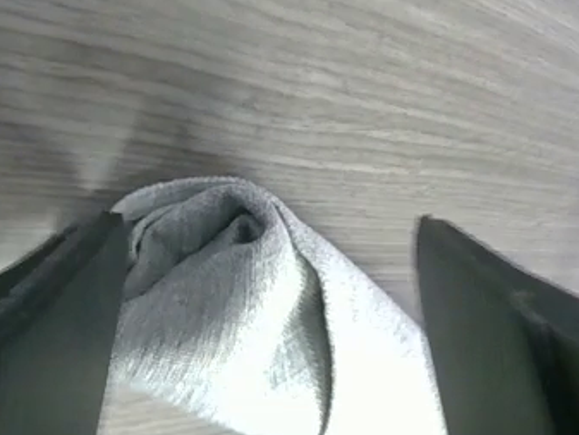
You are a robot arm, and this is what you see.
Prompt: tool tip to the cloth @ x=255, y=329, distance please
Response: Measured at the fingertips, my distance to the cloth @ x=255, y=329 is 2.9 centimetres.

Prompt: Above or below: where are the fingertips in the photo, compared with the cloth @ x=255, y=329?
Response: In the photo, the fingertips are above the cloth @ x=255, y=329.

